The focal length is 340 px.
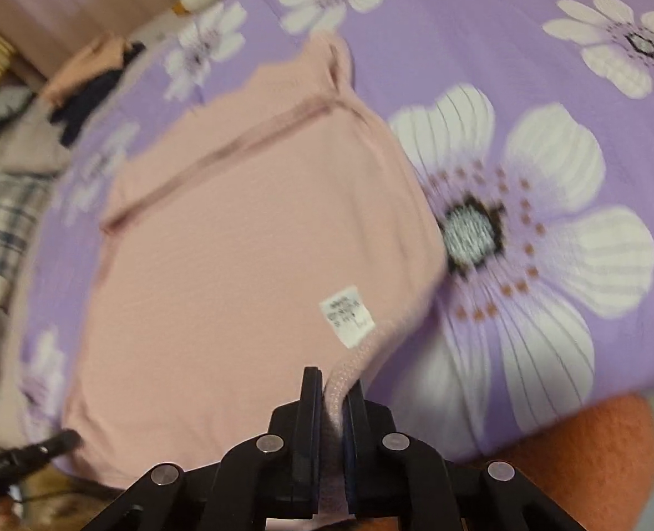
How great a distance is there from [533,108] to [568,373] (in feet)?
0.613

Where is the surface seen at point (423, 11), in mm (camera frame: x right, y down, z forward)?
(115, -310, 319)

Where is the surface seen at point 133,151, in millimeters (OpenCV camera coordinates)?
(-344, -210, 520)

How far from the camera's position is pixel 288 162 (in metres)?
0.279

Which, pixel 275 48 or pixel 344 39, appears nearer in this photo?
pixel 344 39

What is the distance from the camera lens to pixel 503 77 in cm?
22.8

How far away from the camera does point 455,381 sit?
15.8 centimetres

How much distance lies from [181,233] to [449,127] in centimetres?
25.0

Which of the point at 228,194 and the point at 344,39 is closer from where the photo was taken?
the point at 228,194

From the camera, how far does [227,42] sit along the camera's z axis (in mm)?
522

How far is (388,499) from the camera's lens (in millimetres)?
62

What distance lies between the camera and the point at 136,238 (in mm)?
346

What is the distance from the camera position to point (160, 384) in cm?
23.1

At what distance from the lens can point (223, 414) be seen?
0.195 meters

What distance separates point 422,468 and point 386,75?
1.059 ft

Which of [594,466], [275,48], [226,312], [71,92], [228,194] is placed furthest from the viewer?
[71,92]

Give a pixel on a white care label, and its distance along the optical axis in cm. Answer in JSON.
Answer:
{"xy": [346, 317], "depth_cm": 19.0}

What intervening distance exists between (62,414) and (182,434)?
0.224 metres
